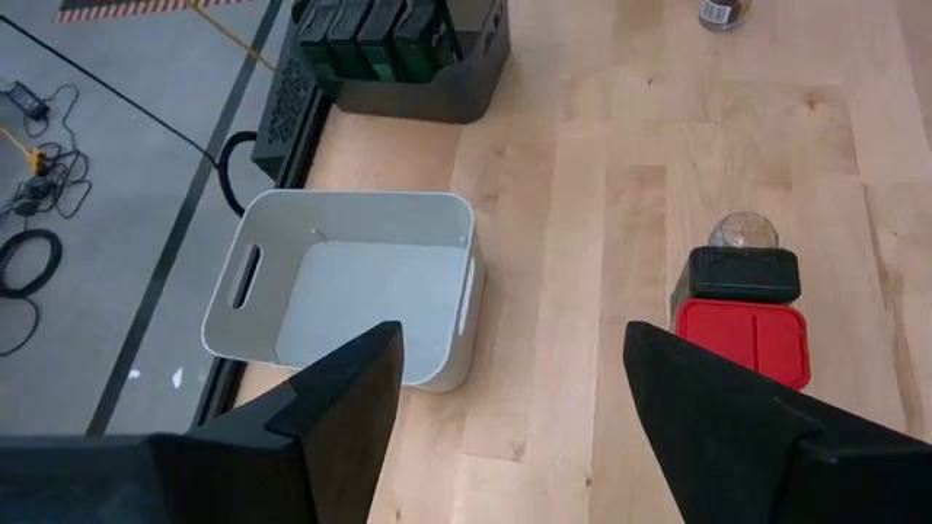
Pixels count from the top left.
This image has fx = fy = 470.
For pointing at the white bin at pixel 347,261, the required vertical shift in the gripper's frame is down.
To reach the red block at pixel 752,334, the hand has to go right.
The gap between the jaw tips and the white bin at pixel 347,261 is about 34.4 cm.
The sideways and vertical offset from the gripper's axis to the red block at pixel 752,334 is 14.3 cm to the right and 6.7 cm down.
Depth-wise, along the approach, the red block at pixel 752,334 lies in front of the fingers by 13.2 cm.
